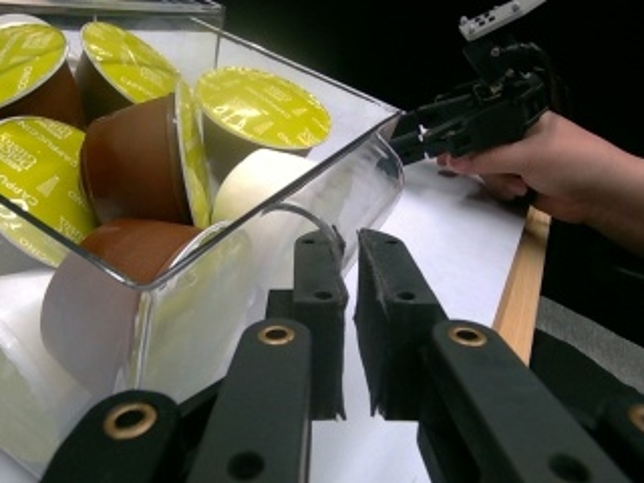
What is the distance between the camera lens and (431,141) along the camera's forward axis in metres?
0.382

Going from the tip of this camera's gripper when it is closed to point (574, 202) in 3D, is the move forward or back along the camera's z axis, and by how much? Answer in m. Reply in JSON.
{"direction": "forward", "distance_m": 0.272}

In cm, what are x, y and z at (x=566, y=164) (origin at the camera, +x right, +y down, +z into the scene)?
(20.1, -6.4, 36.8)

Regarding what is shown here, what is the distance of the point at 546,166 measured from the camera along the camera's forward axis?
37.3 cm

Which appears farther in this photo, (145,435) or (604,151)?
(604,151)

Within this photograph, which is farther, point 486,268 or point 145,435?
point 486,268

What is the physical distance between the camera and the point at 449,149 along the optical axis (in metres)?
0.378

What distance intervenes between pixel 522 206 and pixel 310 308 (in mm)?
414

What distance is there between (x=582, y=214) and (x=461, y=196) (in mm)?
102

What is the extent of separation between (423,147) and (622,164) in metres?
0.157

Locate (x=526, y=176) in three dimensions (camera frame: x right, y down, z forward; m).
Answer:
(0.177, -0.057, 0.386)

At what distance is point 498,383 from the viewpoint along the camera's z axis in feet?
0.201

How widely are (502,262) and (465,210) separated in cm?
6.6

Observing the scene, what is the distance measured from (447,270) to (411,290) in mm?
261

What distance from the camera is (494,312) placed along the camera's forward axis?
30.8 centimetres

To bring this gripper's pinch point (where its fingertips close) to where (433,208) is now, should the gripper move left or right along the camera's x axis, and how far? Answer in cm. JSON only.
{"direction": "right", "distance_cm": 9.4}

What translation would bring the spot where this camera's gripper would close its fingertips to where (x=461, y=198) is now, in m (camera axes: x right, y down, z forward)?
(0.127, -0.048, 0.304)

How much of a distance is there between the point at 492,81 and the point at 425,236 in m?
0.148

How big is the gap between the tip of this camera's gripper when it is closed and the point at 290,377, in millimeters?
54

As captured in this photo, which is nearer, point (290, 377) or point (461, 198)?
point (290, 377)

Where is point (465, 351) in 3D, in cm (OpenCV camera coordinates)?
(2.2, 1.7, 6.8)

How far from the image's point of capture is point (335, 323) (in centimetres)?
7.9

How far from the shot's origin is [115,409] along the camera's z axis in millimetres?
56

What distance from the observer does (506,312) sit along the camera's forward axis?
315mm

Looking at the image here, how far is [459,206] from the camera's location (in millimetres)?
406
